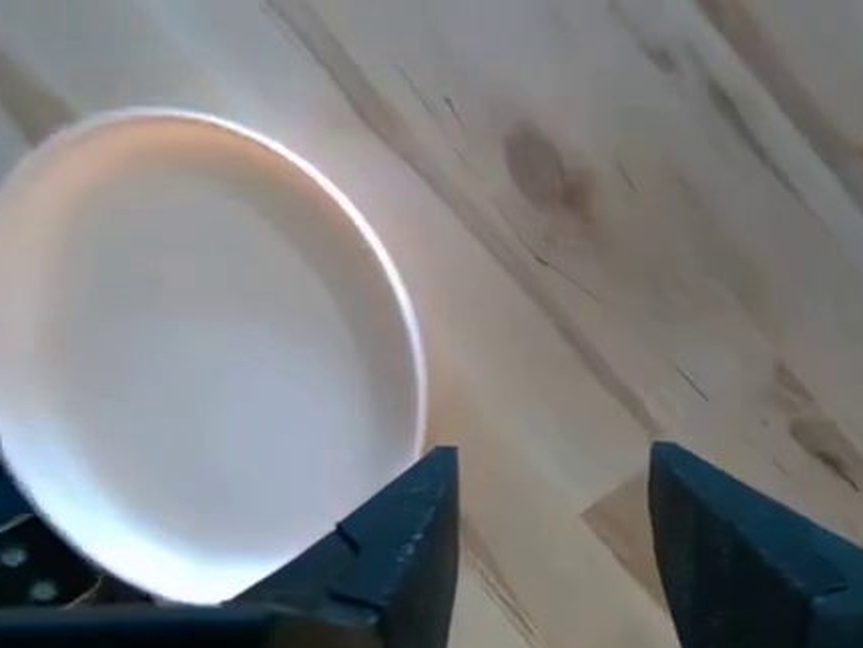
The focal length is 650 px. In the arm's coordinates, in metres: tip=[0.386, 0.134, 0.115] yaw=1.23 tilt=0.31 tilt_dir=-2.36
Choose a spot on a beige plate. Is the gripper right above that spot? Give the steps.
Beige plate: at (199, 364)
Going straight down, the gripper lands at: (624, 340)
Offset right in the picture ≈ -0.165 m
Offset up in the picture ≈ -0.017 m
Picture right, in the arm's axes = (cos(yaw), sin(yaw)) = (cos(1.23), sin(1.23)) = (0.334, 0.942)
Picture up, in the arm's axes = (-sin(yaw), cos(yaw)) = (-0.942, 0.334)
Move = offset right * picture right + offset up * picture up = -0.165 * (0.334, 0.942) + (-0.017) * (-0.942, 0.334) = (-0.039, -0.161) m
New position = tip + move = (0.386, 0.134) + (-0.039, -0.161) = (0.347, -0.027) m
Length of the move = sqrt((-0.039)^2 + (-0.161)^2) = 0.166 m
Lined up (within 0.02 m)? 0.166 >= 0.02, so no
